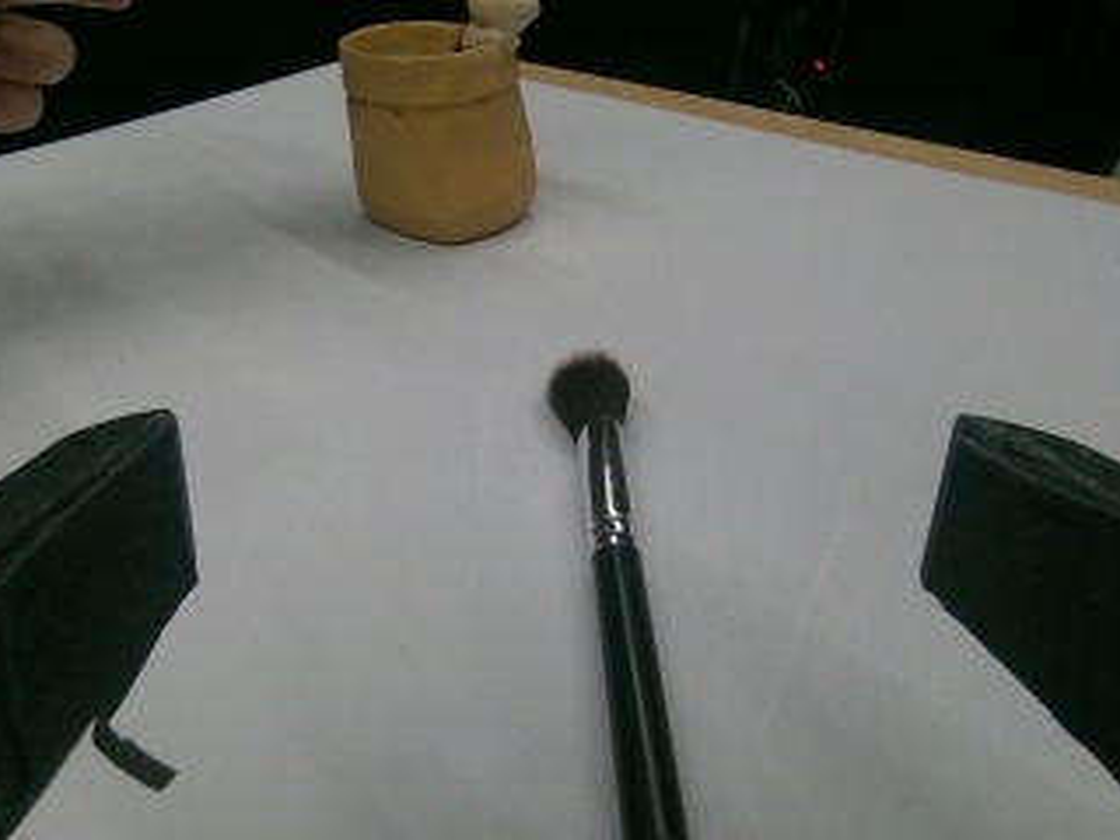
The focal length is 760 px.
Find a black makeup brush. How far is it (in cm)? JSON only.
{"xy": [586, 386], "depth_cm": 22.5}
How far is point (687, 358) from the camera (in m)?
0.261
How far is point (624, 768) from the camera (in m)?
0.142
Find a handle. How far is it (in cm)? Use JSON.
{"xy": [649, 789], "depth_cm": 13.7}
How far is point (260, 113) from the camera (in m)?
0.507
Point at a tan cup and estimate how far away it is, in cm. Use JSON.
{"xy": [439, 117], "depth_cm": 30.6}
